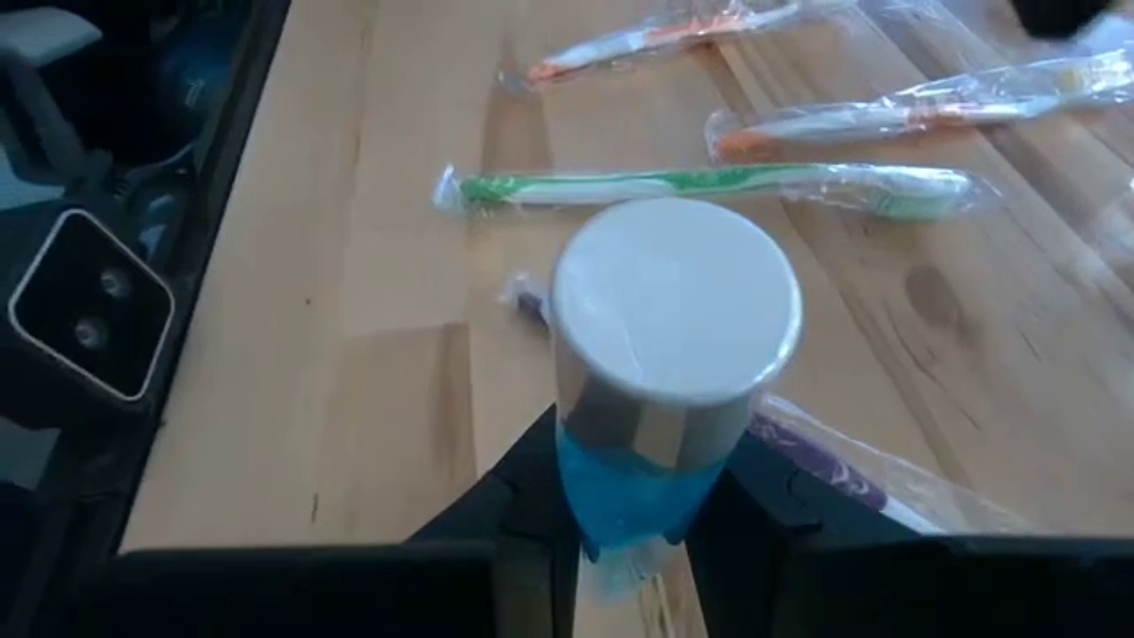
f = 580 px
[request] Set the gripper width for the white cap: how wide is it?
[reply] 0.9 inches
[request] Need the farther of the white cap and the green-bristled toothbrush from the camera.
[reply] The green-bristled toothbrush
